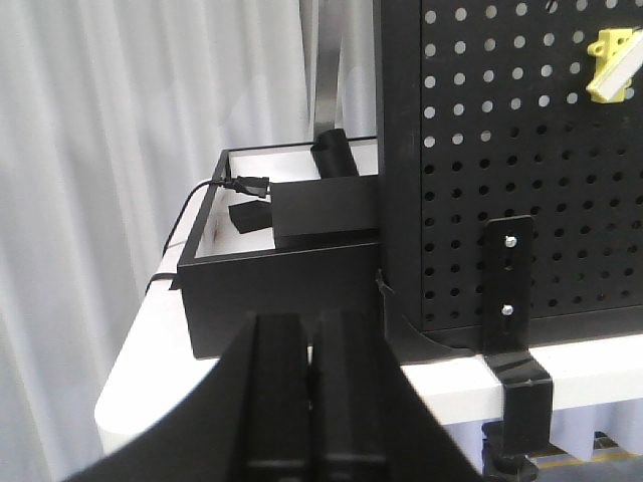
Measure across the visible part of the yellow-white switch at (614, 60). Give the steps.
Actual span ≈ 3.8 cm
Endpoints: (613, 103), (615, 29)
Apparent span = sqrt((615 - 613)^2 + (103 - 29)^2) = 74 px
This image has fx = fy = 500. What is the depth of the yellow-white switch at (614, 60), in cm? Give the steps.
Distance = focal length * actual span / apparent span = 500 * 3.8 / 74 = 25.7 cm
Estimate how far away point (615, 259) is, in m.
0.312
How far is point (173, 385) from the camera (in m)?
0.325
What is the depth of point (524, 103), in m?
0.276
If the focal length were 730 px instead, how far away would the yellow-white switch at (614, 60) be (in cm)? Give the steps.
Distance = focal length * actual span / apparent span = 730 * 3.8 / 74 = 37.5 cm
